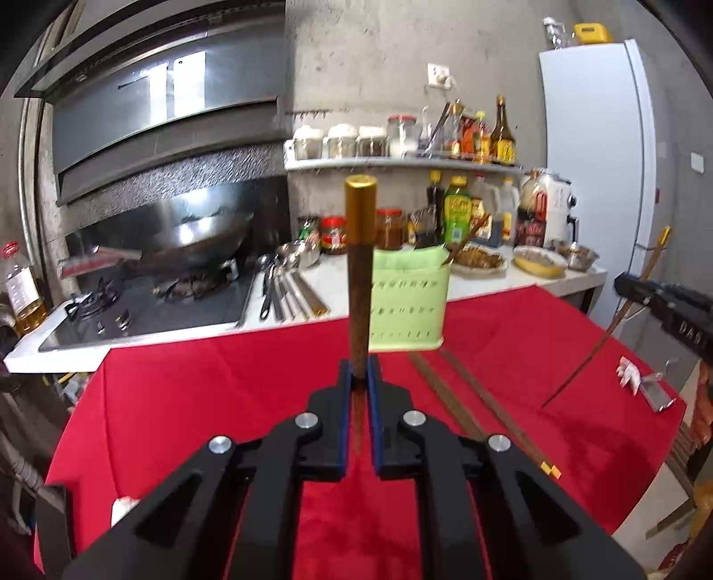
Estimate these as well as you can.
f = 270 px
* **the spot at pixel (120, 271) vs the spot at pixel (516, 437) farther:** the spot at pixel (120, 271)
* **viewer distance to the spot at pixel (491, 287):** 0.590 m
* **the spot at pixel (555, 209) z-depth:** 0.755 m
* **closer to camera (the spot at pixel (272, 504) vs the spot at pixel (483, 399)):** the spot at pixel (272, 504)
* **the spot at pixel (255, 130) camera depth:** 0.638 m
